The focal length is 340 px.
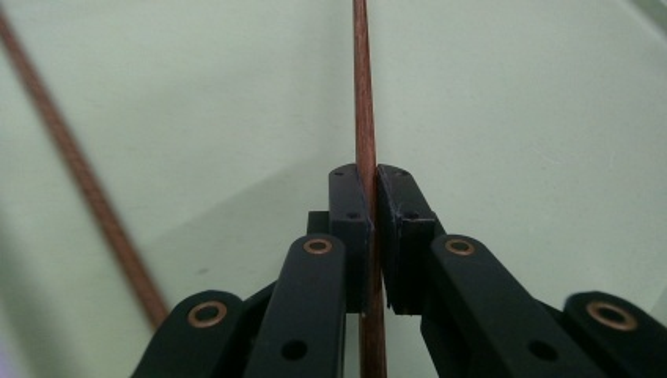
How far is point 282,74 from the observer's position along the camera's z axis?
146 mm

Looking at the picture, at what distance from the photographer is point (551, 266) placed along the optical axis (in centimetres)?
14.4

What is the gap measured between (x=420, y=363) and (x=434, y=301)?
2.35 inches

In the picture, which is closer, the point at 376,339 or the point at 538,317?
the point at 538,317

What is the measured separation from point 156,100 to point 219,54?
33 mm

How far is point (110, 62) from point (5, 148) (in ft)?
0.15

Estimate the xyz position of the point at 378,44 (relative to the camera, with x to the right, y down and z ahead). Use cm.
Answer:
(2.2, -7.0, 16.5)

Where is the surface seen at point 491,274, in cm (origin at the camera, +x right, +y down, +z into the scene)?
(2.9, 1.6, 6.3)

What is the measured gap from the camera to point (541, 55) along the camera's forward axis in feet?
0.63

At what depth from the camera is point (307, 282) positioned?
6.1 centimetres

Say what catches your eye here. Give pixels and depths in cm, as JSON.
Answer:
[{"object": "blurred stick", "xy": [79, 169], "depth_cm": 11.2}]

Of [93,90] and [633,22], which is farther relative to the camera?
[633,22]

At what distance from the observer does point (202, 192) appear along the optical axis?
0.391ft

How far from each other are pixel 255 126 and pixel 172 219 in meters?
0.05

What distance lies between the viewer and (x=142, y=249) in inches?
4.26

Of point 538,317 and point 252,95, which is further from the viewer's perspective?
point 252,95

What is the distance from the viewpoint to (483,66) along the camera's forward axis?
0.584ft

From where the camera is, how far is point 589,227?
15.6cm
